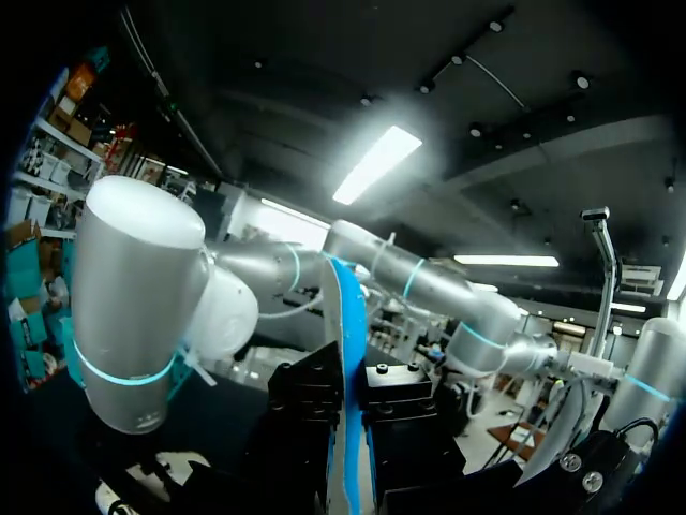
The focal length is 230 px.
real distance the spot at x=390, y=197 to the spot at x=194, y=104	3.8 m
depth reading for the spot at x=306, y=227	4.8 m
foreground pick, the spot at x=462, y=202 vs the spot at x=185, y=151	The spot at x=462, y=202
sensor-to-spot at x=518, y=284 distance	4.4 m
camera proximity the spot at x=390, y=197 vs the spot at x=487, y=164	The spot at x=487, y=164
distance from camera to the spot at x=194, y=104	2.3 m
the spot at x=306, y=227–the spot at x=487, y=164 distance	3.8 m
